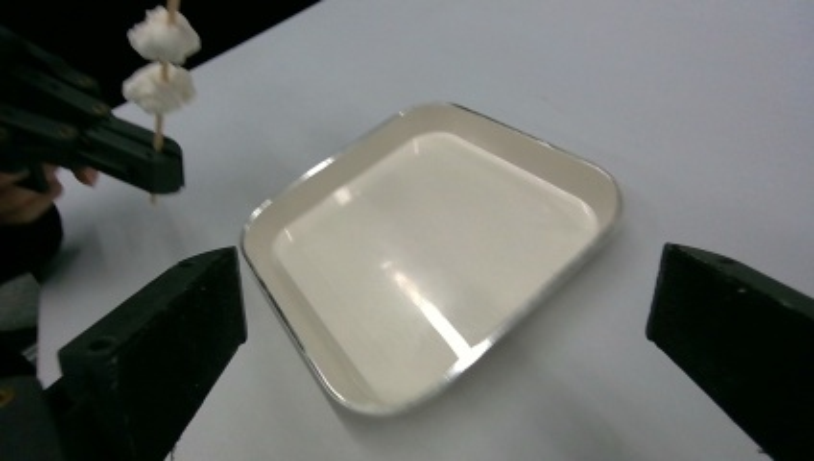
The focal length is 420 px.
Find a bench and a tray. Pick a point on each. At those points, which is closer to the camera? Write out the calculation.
Bench: at (674, 116), depth ≈ 22.2 cm
Tray: at (432, 260), depth ≈ 19.8 cm
Compare the depths: 19.8 < 22.2
Answer: tray
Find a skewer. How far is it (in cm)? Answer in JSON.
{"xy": [160, 135], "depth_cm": 19.1}
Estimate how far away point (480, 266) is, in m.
0.188
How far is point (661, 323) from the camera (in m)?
0.087
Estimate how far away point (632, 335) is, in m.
0.153
